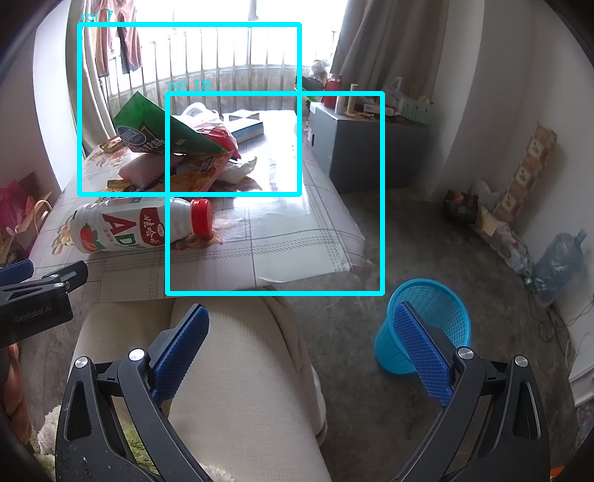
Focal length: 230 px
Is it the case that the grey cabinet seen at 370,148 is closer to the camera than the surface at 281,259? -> no
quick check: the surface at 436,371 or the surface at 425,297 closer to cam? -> the surface at 436,371
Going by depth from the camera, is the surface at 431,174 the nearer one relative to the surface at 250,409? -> no
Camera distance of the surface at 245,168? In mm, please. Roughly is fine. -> 329 mm
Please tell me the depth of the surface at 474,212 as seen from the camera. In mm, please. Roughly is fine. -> 958 mm
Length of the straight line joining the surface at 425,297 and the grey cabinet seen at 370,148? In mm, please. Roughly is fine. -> 749 mm
